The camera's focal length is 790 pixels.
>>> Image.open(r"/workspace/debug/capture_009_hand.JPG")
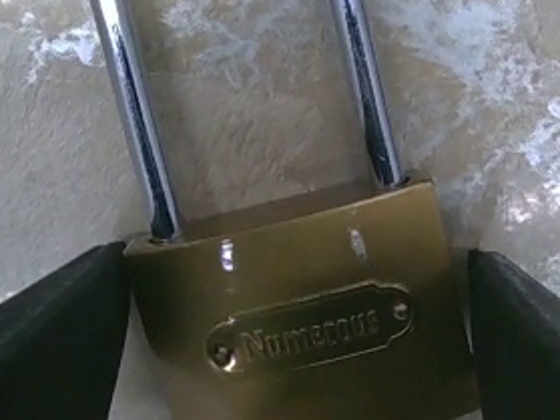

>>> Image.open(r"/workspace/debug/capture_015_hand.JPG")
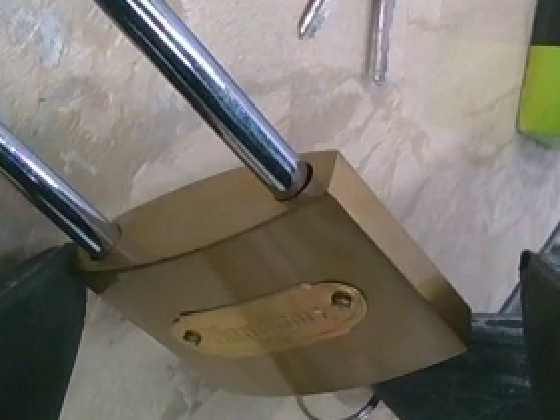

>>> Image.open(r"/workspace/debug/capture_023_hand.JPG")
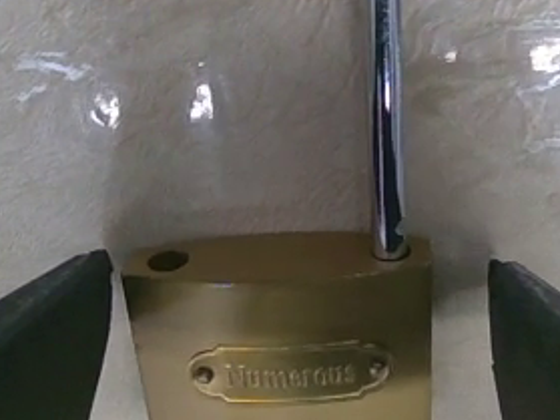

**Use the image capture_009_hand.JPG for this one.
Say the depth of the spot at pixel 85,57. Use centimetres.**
~14.6 centimetres

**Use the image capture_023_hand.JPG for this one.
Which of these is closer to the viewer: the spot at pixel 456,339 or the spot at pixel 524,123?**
the spot at pixel 524,123

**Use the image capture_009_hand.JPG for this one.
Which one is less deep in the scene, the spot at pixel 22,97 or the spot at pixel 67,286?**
the spot at pixel 67,286

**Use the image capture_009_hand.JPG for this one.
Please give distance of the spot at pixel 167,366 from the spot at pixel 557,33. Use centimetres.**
~9.3 centimetres

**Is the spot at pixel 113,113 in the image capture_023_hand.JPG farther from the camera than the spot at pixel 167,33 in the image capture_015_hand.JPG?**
yes

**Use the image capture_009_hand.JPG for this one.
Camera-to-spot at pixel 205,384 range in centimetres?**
~14.2 centimetres

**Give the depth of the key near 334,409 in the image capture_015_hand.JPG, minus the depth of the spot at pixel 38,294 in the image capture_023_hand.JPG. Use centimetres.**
14.8 centimetres

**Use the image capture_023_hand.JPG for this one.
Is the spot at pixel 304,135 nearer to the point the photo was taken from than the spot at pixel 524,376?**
no

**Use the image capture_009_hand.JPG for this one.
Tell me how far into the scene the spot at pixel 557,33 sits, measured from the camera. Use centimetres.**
~13.9 centimetres

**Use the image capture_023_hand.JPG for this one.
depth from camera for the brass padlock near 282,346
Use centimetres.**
~14.7 centimetres

